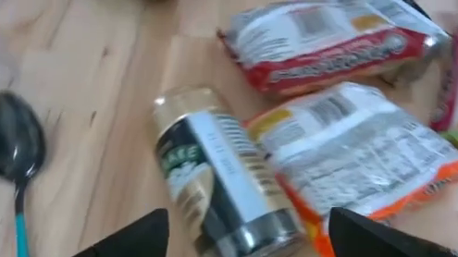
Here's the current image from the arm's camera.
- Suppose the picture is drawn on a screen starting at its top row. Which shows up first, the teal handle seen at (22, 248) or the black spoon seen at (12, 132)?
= the black spoon
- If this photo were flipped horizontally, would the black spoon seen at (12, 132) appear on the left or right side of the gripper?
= right
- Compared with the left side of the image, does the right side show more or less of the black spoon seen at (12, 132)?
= less
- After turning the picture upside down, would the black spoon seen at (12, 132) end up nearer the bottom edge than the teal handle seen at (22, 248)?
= yes
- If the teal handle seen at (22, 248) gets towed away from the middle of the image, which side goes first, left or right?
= left
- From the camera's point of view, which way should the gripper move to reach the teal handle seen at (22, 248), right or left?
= left
